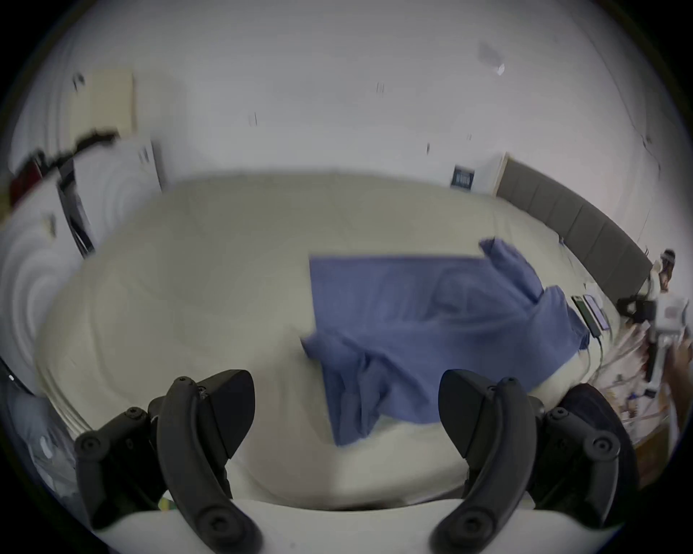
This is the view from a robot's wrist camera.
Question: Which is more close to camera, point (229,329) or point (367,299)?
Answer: point (229,329)

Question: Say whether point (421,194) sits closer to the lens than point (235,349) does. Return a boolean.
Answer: False

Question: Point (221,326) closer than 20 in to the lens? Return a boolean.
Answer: True

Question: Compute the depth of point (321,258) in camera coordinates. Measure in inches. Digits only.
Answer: 15.5

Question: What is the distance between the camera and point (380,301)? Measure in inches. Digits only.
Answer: 12.7

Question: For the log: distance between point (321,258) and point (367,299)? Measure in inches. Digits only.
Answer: 5.1

